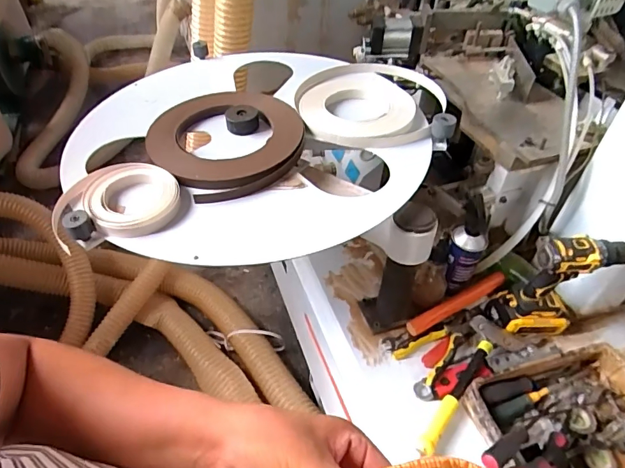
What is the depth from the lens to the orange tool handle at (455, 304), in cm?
93.3
